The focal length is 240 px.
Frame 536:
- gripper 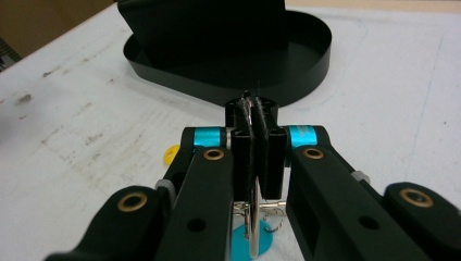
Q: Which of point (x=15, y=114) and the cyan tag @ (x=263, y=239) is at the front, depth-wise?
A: the cyan tag @ (x=263, y=239)
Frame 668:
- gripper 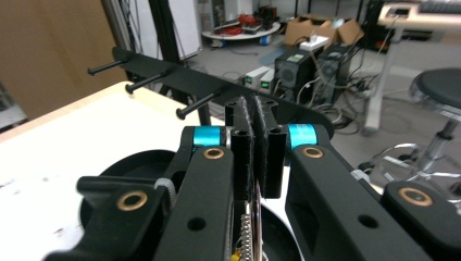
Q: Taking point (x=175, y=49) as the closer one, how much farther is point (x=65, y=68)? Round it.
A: 23 centimeters
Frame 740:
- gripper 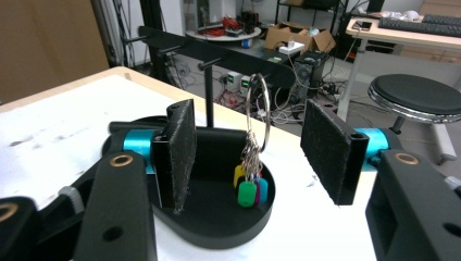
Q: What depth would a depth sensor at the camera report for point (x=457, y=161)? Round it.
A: 126 centimeters
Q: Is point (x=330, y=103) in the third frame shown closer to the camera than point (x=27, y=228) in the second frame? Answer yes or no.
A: no
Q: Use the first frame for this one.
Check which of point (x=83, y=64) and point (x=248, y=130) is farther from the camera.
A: point (x=83, y=64)
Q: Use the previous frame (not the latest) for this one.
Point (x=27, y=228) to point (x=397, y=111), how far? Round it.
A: 184 centimeters
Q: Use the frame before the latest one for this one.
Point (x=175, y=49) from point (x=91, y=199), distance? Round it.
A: 124 centimeters
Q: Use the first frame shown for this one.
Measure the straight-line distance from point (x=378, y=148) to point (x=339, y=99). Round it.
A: 6 centimeters
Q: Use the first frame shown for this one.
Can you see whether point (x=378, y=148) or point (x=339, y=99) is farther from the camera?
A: point (x=339, y=99)
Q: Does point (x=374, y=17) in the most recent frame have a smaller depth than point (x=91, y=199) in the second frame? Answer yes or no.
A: no
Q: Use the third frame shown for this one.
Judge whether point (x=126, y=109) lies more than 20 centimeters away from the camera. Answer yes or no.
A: yes
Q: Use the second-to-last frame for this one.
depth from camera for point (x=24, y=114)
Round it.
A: 155 centimeters
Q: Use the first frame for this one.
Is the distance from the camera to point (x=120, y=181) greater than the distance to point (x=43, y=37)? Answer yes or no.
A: no
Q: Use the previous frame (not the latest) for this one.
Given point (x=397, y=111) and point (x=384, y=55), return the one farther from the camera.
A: point (x=384, y=55)
